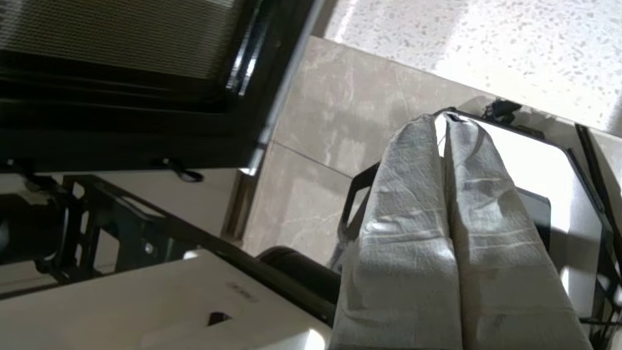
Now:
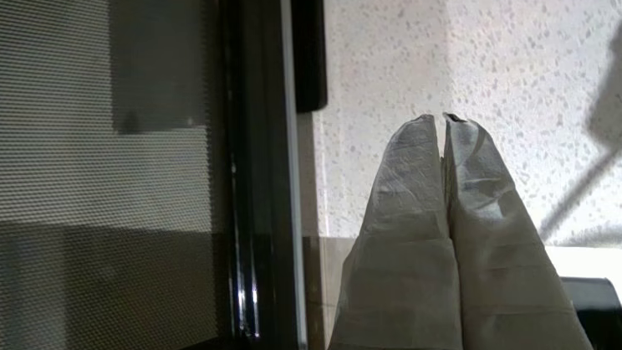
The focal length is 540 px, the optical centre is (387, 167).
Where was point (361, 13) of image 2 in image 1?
out of view
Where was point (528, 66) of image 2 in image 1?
out of view
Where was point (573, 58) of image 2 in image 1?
out of view
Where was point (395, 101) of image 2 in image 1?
out of view
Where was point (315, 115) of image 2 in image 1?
out of view
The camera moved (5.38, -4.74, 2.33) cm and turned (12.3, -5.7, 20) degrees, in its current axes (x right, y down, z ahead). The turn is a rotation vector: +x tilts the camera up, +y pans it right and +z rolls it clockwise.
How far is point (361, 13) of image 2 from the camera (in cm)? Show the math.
Match in image 1: out of view, so can't triangulate
Estimated depth: about 37.4 cm
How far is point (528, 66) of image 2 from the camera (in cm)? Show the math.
Match in image 1: out of view, so can't triangulate
Estimated depth: about 30.6 cm
